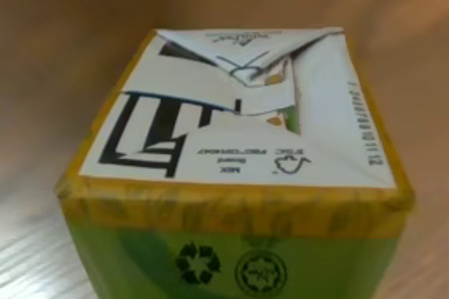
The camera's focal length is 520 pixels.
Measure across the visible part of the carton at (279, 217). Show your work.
Real size: about 3.7 cm
Edge pixels: (98, 295), (399, 166)
Apparent size = sqrt((399 - 98)^2 + (295 - 166)^2) = 327 px
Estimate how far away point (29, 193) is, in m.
0.203
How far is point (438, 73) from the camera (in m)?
0.238
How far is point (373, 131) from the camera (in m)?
0.062
